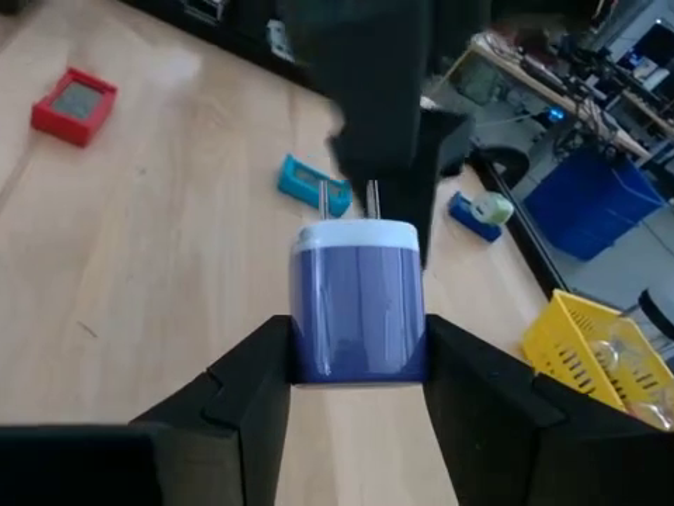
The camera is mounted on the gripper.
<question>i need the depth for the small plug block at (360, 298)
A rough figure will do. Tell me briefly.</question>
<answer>I'd say 10 centimetres.</answer>
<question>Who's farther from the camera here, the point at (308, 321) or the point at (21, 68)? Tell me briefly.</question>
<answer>I think the point at (21, 68).</answer>
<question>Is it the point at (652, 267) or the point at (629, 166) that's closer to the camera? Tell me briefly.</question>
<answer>It looks like the point at (629, 166) is nearer.</answer>
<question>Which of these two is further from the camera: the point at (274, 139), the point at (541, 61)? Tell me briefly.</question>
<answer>The point at (541, 61) lies farther out.</answer>
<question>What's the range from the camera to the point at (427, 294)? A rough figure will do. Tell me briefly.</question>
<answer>Roughly 39 centimetres.</answer>
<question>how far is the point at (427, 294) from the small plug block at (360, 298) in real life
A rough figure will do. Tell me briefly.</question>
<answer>Somewhere around 30 centimetres.</answer>
